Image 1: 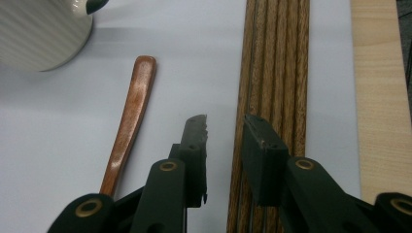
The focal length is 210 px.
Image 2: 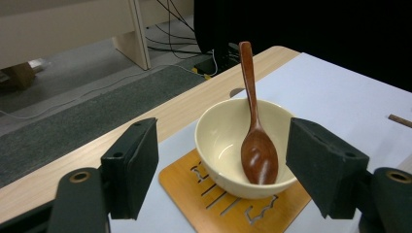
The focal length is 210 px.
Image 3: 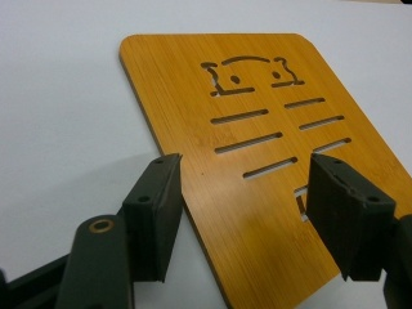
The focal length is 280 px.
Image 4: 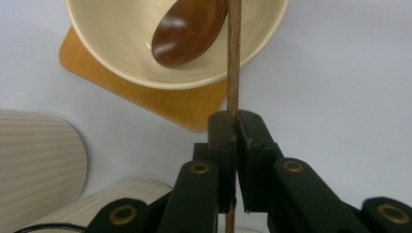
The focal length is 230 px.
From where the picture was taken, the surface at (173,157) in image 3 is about 9.0 centimetres away.
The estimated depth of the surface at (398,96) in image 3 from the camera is 22.1 centimetres.
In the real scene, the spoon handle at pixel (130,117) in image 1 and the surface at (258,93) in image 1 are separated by 8.4 centimetres, point to point.
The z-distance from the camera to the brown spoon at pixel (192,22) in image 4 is 15.3 centimetres.
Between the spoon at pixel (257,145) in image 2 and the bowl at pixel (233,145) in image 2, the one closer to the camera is the spoon.
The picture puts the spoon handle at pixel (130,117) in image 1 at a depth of 13.9 centimetres.
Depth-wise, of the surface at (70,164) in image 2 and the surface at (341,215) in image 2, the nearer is the surface at (341,215) in image 2.
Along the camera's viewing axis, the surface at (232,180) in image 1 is 12.0 centimetres out.
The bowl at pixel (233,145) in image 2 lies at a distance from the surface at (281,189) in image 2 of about 9.9 centimetres.
